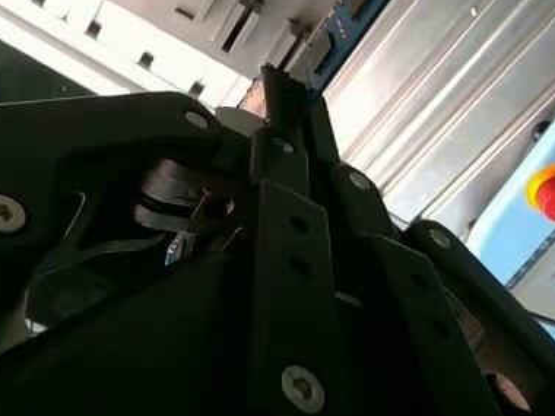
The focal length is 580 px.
1. I need to know: is pixel (12, 67) over 2100 millimetres from the camera? Reply YES or NO.
NO
2. Camera-to-pixel (69, 117) range?
Roughly 96 millimetres
3. I'm checking: pixel (319, 133) further than 60 millimetres from the camera? Reply YES or NO.
YES
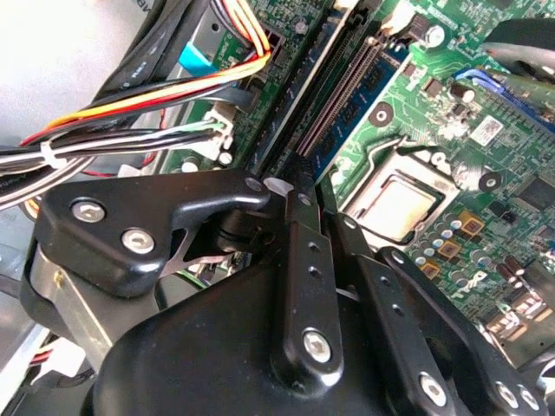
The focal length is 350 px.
4. I need to know: is pixel (259, 54) over 300 millimetres from the camera? Reply YES or NO.
NO
5. Camera-to-pixel (280, 113) range?
Roughly 140 millimetres
6. I'm checking: pixel (62, 49) further than 74 millimetres from the camera? Reply YES or NO.
YES
